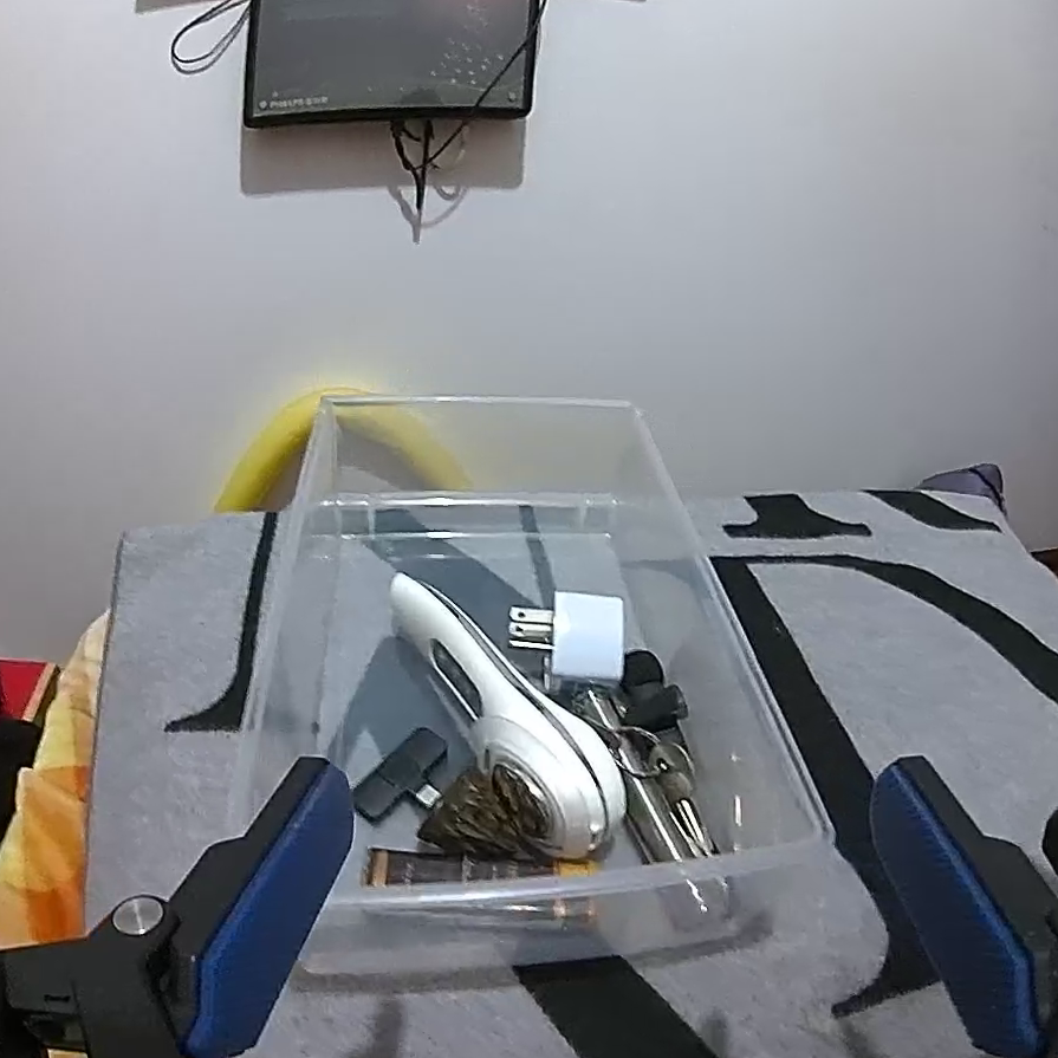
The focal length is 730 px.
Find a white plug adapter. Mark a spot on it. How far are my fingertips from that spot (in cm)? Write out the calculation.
Where the fingertips would meet: pixel (612, 759), depth ≈ 13.1 cm
White plug adapter: pixel (588, 635), depth ≈ 29.4 cm
Forward = object depth - fingertip depth = 29.4 - 13.1 = 16.3 cm
Right of the fingertips ≈ -1.0 cm
Down from the fingertips ≈ -0.8 cm
Distance = √(forward² + right² + down²) = √(16.3² + (-1.0)² + (-0.8)²) = 16.4 cm
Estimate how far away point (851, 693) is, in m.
0.339
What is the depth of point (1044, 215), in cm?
129.7
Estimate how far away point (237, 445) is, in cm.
104.8
